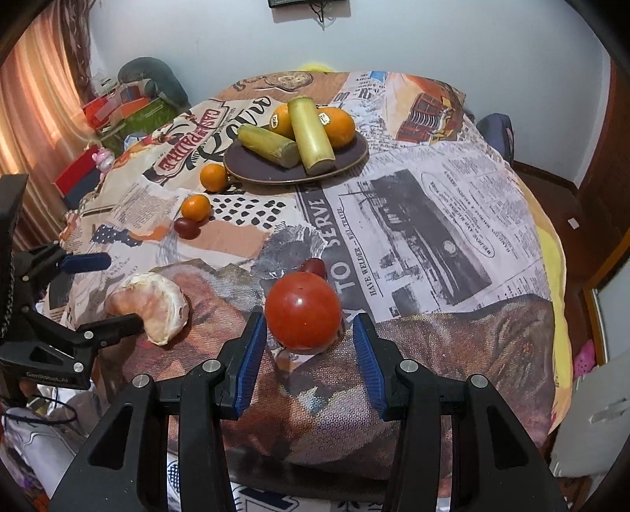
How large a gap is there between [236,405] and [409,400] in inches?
2.10

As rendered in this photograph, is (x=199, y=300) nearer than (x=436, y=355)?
No

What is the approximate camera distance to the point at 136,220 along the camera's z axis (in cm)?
26.6

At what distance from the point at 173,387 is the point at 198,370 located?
1.1 cm

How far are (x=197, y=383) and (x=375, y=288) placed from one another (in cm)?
14.9

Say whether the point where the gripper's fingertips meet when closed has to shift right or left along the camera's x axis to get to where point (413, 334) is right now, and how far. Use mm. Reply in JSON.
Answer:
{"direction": "right", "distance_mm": 74}

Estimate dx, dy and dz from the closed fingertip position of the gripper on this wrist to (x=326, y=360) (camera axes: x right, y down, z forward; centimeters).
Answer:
(1.1, 2.7, 1.7)

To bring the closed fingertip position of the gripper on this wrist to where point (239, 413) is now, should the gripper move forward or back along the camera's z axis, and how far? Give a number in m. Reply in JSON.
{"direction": "back", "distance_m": 0.065}

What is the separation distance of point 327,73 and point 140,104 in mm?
1286

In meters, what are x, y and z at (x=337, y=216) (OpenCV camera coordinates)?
(0.028, -0.042, 0.229)

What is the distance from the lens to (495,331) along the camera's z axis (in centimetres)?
14.0

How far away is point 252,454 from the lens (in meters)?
0.107

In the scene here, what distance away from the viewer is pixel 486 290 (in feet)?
0.532

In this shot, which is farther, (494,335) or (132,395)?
(494,335)

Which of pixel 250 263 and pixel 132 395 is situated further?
pixel 250 263

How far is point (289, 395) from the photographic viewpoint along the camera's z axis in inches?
4.86

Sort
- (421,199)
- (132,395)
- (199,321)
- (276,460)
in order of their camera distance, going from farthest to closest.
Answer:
(421,199), (199,321), (276,460), (132,395)

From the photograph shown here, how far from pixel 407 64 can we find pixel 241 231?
136.0cm

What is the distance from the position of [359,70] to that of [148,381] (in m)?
1.469

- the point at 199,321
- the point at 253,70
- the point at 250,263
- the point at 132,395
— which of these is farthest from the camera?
the point at 253,70

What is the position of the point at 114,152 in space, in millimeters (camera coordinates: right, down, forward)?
(-1295, -731, 1126)

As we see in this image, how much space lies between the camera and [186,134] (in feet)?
1.300

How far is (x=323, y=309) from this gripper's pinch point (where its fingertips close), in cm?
1.4

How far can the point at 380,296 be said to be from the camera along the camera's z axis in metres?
0.179

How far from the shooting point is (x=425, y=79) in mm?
447

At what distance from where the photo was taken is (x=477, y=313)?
0.153 m

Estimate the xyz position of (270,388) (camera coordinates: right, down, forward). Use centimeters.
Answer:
(-2.2, 7.3, 12.6)
